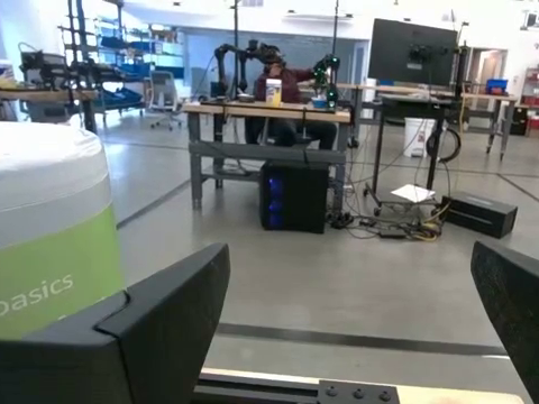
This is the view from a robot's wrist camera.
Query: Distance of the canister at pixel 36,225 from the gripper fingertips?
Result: 0.122 metres
